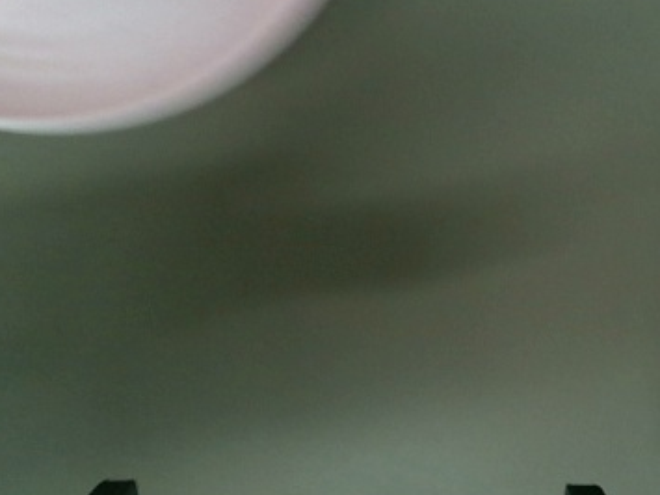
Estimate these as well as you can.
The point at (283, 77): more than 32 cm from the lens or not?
No.
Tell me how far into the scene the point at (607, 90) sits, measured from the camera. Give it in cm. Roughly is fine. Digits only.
27
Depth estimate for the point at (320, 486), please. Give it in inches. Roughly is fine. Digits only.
14
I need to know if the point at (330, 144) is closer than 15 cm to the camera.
No.
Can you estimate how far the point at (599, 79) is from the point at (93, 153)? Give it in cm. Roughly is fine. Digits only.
19
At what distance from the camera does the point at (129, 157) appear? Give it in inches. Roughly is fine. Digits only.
10
